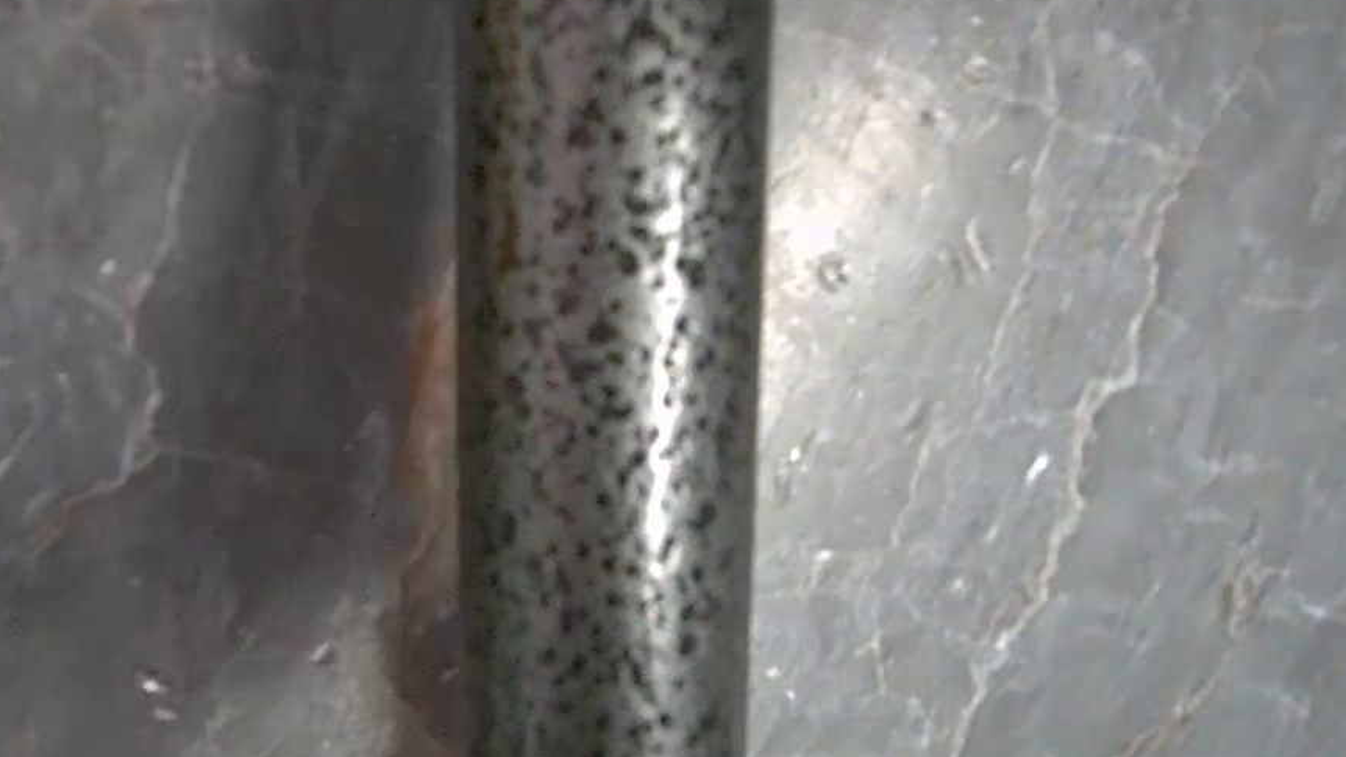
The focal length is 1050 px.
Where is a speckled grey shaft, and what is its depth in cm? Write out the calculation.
Location: (609, 312)
Endpoints: (458, 494), (754, 501)
Size in the image = sqrt((754 - 458)**2 + (501 - 494)**2) = 296 px
Real size ~ 2.1 cm
Depth = focal length * real size / size in the image = 1050 * 2.1 / 296 = 7.4 cm
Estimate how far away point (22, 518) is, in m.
0.11
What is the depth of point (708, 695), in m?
0.07
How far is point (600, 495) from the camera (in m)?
0.07
